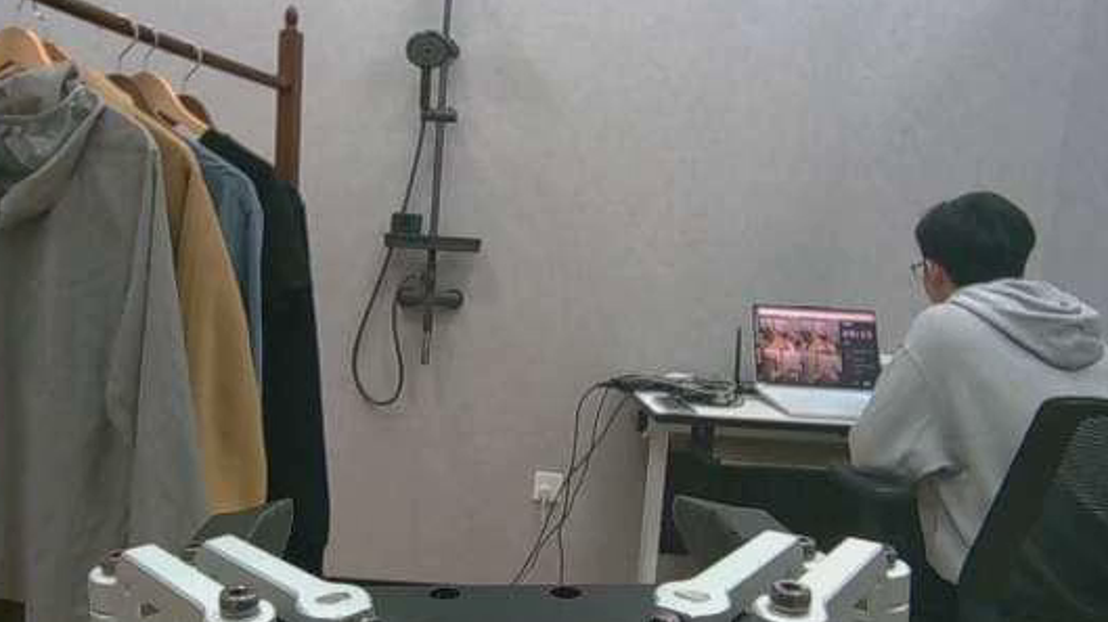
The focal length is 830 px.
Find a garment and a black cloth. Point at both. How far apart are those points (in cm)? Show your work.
Garment: pixel (1014, 344), depth: about 148.0 cm
Black cloth: pixel (294, 396), depth: about 127.0 cm
Offset across the image: about 126.8 cm
Depth offset = 148.0 - 127.0 = 21.0 cm
Straight-line distance = sqrt(offset across the image^2 + depth offset^2) = sqrt(126.8^2 + 21.0^2) = 128.5 cm
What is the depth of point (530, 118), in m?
2.444
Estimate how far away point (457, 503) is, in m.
2.561
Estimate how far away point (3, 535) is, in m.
1.023
